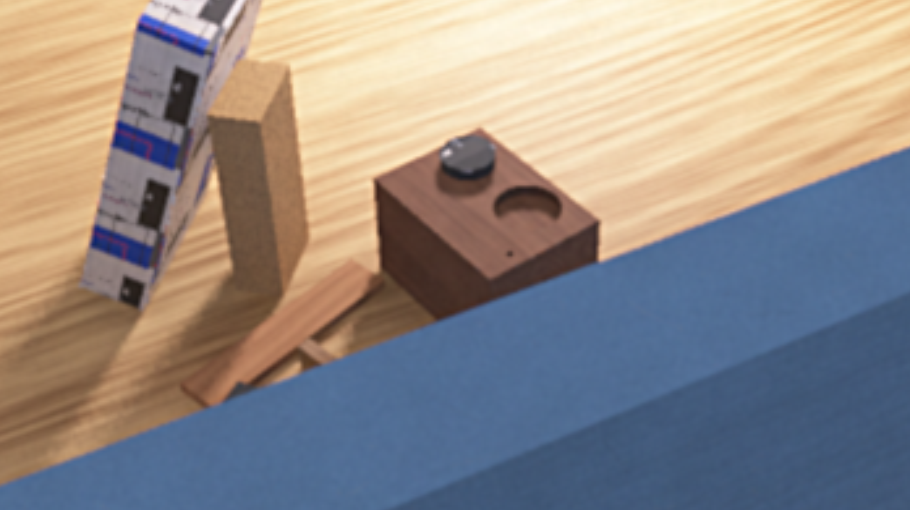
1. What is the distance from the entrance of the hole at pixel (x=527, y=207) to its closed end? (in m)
0.008 m.
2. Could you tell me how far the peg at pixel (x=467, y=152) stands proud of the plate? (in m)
0.009 m.
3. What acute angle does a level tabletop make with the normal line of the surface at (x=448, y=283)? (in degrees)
0°.
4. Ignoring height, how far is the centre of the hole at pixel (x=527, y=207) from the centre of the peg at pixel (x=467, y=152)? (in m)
0.056 m.
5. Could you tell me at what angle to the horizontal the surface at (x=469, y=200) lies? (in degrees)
0°.
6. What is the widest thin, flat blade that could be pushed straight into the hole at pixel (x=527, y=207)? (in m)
0.042 m.
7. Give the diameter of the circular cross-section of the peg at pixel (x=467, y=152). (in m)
0.035 m.
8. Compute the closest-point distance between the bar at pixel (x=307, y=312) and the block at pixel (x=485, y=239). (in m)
0.008 m.
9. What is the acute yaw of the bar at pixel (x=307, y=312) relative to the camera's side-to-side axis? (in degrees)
48°.
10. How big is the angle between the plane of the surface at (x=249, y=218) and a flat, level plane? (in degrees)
90°.
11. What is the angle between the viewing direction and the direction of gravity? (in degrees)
48°.
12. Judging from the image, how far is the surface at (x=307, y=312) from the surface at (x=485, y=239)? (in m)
0.130 m.
